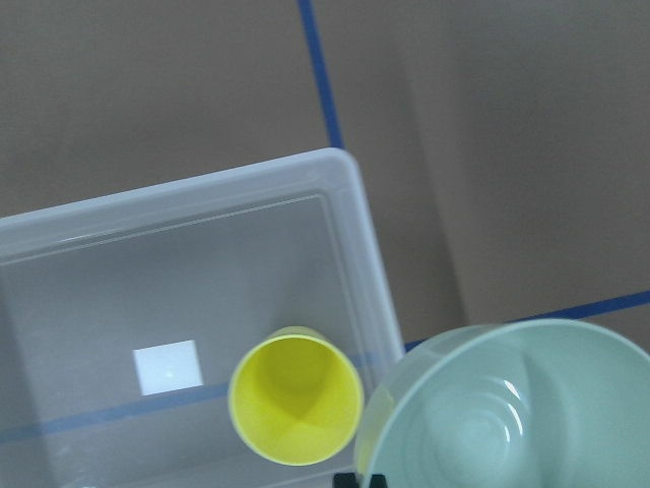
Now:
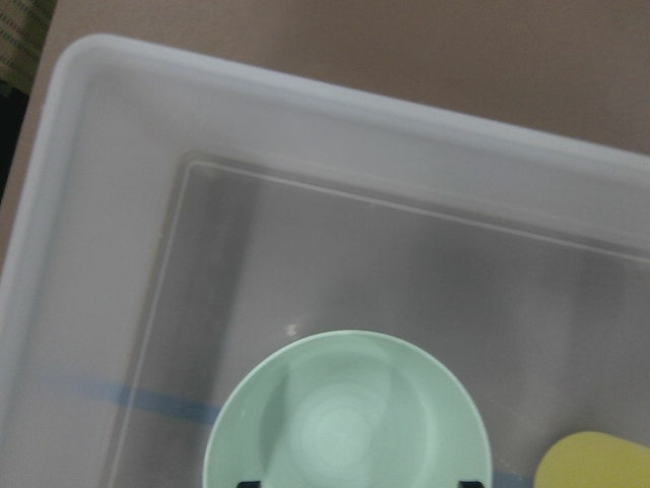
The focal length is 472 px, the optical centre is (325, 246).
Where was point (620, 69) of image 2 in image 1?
[100, 119]
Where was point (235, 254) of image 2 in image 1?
out of view
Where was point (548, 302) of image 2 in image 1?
[117, 281]
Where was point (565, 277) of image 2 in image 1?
[120, 262]
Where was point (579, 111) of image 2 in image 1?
[85, 156]
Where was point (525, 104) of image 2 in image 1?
[50, 166]
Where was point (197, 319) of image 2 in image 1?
out of view
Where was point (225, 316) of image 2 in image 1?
out of view
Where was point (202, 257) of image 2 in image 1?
out of view
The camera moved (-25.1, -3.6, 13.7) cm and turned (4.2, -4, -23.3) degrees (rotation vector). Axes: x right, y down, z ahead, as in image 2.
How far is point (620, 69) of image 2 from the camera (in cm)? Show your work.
Match in image 1: (100, 119)
Lens distortion: small
Without the rotation = (100, 119) rotated by (-4.2, 4, 23.3) degrees = (201, 89)
Disparity in x = 201 − 620 = -419 px
Pixels from centre = 201 − 325 = -124 px
Depth = (focal length × move right − pixels from centre × move ahead) ÷ disparity = (472 × (-25.1) − (-124) × 13.7) ÷ (-419) = (-11847.2 − (-1698.8)) ÷ (-419) = -10148.4 ÷ (-419) = 24.2 cm
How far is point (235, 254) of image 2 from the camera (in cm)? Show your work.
Match in image 1: out of view, so can't triangulate
Estimated depth ≈ 24.1 cm
